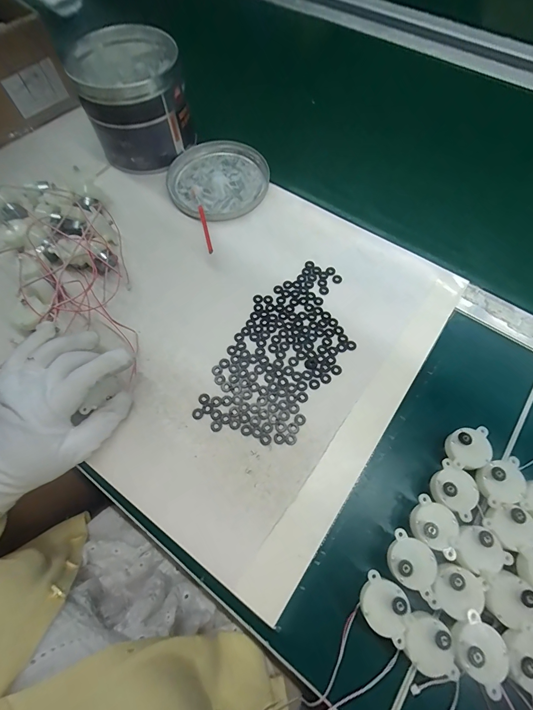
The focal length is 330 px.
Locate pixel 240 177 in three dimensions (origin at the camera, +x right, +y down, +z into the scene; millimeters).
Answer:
(-34, -237, 437)

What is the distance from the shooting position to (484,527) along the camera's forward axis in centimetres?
24.6

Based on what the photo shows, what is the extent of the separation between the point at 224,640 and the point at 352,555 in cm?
16.7

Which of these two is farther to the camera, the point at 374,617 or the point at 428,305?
the point at 428,305

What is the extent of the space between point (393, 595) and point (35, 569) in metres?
0.266

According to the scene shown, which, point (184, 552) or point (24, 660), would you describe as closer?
point (24, 660)

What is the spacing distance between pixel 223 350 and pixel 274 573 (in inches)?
7.84

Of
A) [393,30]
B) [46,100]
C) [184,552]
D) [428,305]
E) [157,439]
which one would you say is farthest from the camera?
[393,30]

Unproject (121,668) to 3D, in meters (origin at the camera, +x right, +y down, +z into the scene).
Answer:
(-0.090, 0.194, 0.203)

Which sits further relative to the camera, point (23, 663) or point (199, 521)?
point (199, 521)

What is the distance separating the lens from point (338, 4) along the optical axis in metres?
0.625

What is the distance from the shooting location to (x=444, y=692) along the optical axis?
228 millimetres

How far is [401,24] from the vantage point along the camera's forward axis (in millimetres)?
610

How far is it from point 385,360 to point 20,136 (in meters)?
0.571

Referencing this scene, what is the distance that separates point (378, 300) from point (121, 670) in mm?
365

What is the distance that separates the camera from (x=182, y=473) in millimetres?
287

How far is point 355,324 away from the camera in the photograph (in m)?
0.345

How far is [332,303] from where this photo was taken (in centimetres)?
35.7

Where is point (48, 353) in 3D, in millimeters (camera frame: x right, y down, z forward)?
(-191, -1, 288)

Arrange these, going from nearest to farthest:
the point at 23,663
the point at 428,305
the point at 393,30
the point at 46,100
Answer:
the point at 23,663
the point at 428,305
the point at 46,100
the point at 393,30

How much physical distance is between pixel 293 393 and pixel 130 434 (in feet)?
0.510

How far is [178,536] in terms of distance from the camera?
0.265 meters

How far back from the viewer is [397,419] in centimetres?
30.6
